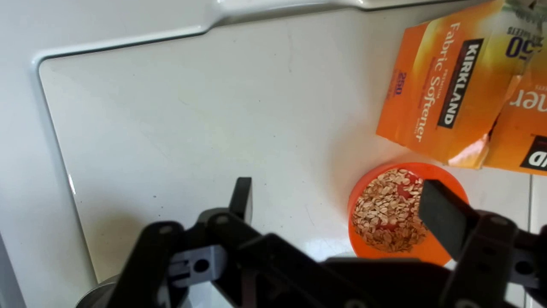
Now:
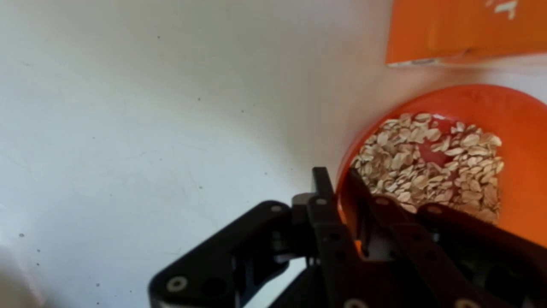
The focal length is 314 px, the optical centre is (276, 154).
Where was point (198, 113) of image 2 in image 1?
[273, 144]
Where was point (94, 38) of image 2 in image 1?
[225, 96]
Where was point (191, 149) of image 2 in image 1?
[265, 162]
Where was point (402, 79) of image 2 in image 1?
[384, 143]
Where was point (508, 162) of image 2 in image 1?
hidden
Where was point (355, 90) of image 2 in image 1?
[359, 145]
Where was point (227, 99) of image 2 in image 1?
[290, 139]
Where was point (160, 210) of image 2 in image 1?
hidden
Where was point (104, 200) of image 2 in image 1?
[209, 184]
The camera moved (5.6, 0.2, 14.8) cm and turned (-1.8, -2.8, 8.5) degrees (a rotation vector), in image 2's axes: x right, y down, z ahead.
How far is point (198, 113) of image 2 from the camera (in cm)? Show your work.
Match in image 1: (273, 144)
Lens distortion: small
Corrected for the turn = (273, 144) rotated by (1.8, 2.8, -8.5) degrees = (286, 134)
Shift in x = 286 − 198 = 88 px
Pixels from centre = 286 − 276 = 10 px
Depth = (focal length × move right − pixels from centre × move ahead) / shift = (314 × 5.6 − 10 × 14.8) / 88 = (1758.4 − 148) / 88 = 1610.4 / 88 = 18.3 cm
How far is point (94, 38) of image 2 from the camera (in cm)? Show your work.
Match in image 1: (225, 96)
Lens distortion: small
Corrected for the turn = (225, 96) rotated by (1.8, 2.8, -8.5) degrees = (232, 93)
Shift in x = 232 − 94 = 138 px
Pixels from centre = 232 − 276 = -44 px
Depth = (focal length × move right − pixels from centre × move ahead) / shift = (314 × 5.6 − (-44) × 14.8) / 138 = (1758.4 − (-651.2)) / 138 = 2409.6 / 138 = 17.5 cm
